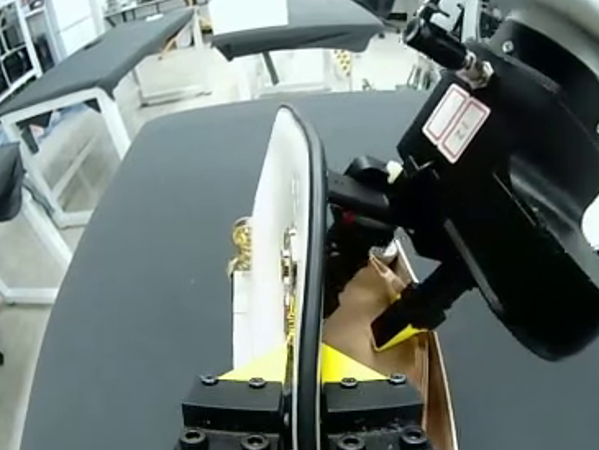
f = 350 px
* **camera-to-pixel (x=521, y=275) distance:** 90 millimetres
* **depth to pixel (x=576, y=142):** 85 millimetres
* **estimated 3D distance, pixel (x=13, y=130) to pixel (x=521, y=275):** 1868 millimetres
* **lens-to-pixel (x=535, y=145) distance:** 91 millimetres
